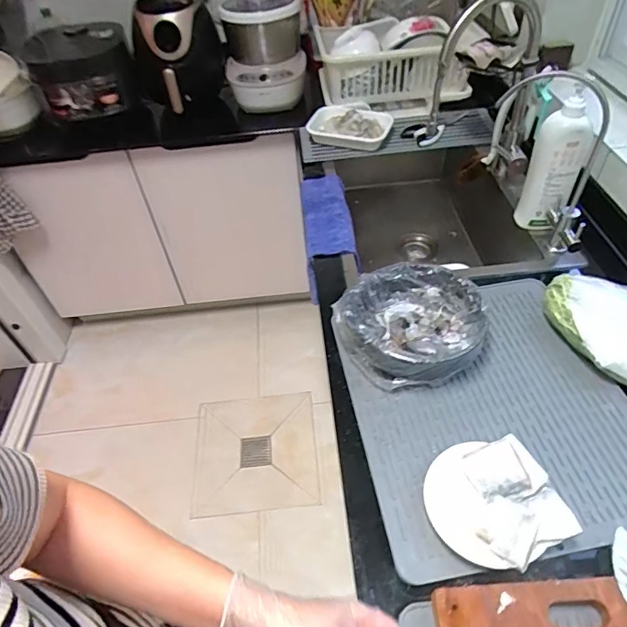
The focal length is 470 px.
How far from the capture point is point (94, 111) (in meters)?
1.32

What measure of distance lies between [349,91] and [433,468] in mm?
1019

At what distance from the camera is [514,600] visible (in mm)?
507

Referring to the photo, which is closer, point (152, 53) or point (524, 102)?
point (524, 102)

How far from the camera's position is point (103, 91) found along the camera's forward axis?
1300mm

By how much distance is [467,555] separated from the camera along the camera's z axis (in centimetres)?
55.6

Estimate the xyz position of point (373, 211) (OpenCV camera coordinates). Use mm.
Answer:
(173, -297, 1365)

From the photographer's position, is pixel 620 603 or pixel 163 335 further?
pixel 163 335

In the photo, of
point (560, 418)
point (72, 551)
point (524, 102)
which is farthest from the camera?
point (524, 102)

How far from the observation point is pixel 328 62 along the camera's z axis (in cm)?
113.2

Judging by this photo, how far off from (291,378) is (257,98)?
35.39 inches

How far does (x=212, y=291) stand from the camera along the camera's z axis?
1.81 meters

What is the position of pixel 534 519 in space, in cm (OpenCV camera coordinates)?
(25.2, 23.5, 53.7)

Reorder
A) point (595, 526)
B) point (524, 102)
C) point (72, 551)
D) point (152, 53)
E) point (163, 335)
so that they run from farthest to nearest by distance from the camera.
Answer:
1. point (163, 335)
2. point (152, 53)
3. point (524, 102)
4. point (595, 526)
5. point (72, 551)

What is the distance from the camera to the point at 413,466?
64.8 cm

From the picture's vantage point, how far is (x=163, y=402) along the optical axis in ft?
5.34

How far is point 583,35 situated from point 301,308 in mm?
1161

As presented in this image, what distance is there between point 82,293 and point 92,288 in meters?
0.04

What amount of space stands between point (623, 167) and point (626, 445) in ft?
1.75

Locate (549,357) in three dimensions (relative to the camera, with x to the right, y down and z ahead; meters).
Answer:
(0.378, 0.070, 0.754)

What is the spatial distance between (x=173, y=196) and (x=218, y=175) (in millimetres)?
172

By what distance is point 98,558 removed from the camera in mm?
388

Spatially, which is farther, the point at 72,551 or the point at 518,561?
the point at 518,561
